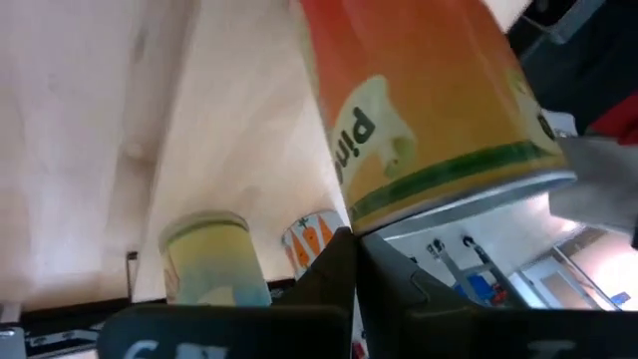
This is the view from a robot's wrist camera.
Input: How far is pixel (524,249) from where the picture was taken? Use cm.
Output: Its depth is about 421.1 centimetres.
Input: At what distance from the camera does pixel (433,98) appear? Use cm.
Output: Close to 7.8 centimetres.
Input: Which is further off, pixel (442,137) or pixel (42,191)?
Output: The farther one is pixel (42,191).
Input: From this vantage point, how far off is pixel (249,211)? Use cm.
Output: About 25.2 centimetres from the camera.
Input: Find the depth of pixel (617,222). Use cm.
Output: That's 59.1 centimetres.
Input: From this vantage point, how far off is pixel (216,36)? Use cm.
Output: Maybe 14.7 centimetres.
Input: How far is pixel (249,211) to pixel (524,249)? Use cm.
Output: I get 488.3 centimetres.
